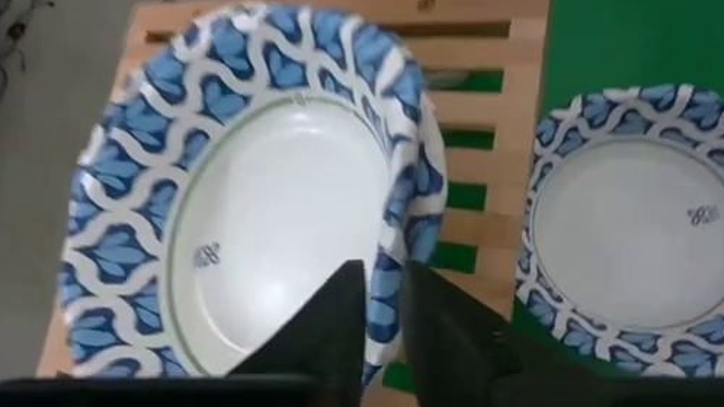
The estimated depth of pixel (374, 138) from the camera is 19.1 cm.
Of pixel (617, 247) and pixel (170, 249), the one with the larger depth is pixel (617, 247).
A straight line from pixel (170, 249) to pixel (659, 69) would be 35.9 cm long.
